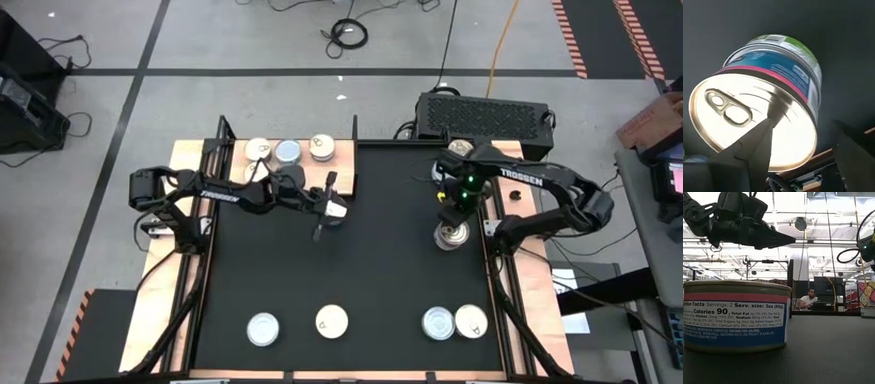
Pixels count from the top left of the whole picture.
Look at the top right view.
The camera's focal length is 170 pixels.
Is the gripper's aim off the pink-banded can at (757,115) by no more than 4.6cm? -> yes
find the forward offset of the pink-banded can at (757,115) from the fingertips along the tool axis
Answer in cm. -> 0.6cm
